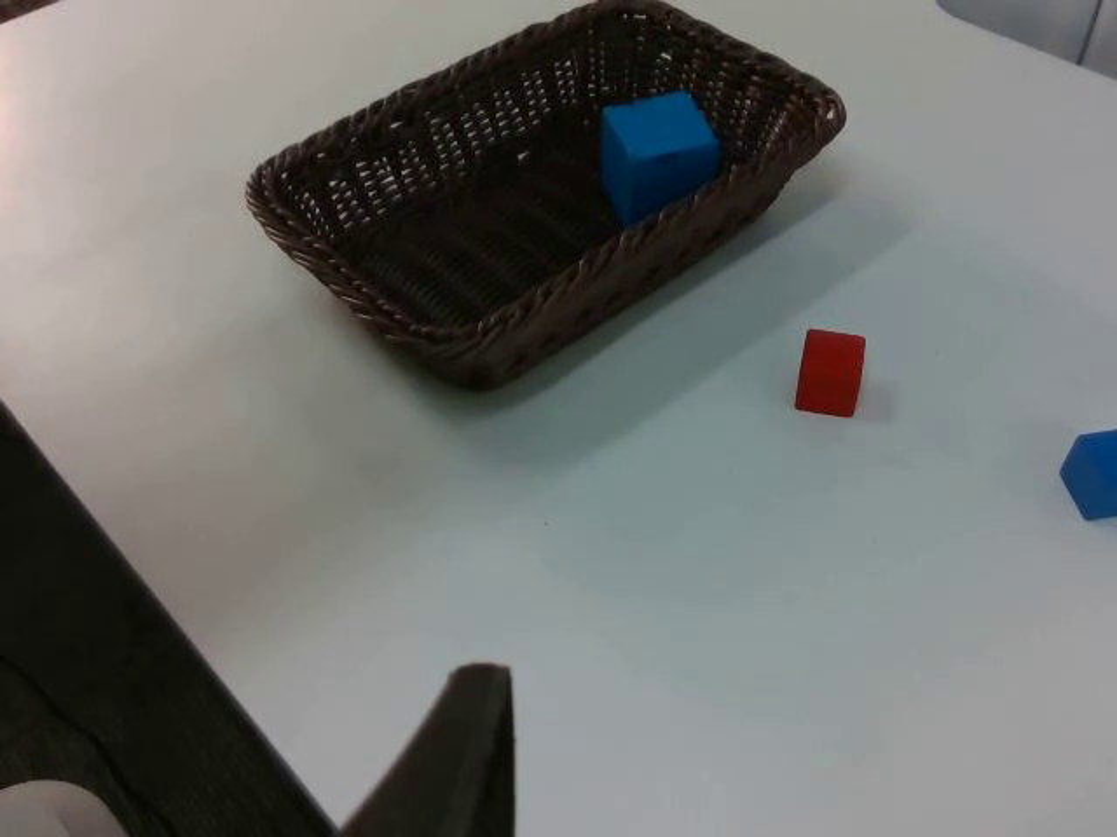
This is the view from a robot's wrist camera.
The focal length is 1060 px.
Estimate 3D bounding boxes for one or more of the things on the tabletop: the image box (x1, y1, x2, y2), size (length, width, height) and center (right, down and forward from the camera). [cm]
red cube: [796, 330, 866, 417]; [2.8, 2.7, 3.1]; [13.0, -2.0, 51.7] cm

